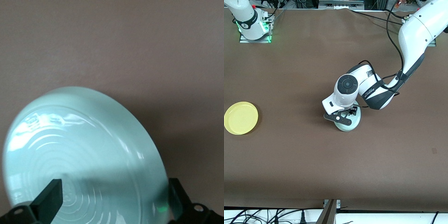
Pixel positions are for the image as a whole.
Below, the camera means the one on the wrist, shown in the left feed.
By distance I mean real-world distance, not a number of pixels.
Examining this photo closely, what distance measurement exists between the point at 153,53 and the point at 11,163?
0.615 ft

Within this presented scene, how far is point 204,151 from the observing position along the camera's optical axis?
23.0 centimetres

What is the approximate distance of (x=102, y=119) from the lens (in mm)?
135

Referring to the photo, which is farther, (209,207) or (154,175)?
(209,207)

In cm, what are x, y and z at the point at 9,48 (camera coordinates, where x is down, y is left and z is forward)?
(-7.0, 11.3, 21.0)

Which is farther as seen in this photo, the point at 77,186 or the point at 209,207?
the point at 209,207

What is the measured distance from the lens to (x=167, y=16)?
20.6 cm

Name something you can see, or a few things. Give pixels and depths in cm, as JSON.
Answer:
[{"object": "green plate", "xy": [84, 148], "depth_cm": 14.2}]

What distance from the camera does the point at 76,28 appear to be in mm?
208

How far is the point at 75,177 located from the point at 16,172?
60 millimetres

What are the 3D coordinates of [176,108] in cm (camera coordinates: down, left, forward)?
(-0.4, -8.2, 22.2)

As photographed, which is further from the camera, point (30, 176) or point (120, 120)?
point (30, 176)

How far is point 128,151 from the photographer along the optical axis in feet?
0.421

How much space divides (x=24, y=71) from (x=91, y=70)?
2.97 inches

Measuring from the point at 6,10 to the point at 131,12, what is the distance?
13.5 centimetres

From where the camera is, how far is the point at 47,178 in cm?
16.1

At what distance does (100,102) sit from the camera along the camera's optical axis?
14.3 centimetres

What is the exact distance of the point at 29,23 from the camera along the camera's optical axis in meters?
0.206
